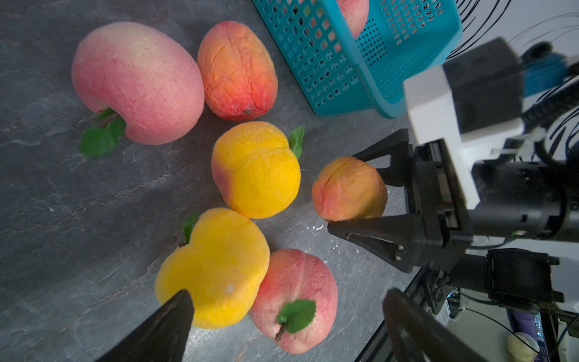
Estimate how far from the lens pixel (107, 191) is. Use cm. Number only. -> 15.5
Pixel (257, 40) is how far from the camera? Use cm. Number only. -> 17.0
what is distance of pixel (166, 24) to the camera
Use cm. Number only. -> 19.2
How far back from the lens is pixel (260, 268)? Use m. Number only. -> 0.146
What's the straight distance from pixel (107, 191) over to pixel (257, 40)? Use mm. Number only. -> 164
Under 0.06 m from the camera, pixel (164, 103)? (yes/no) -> No
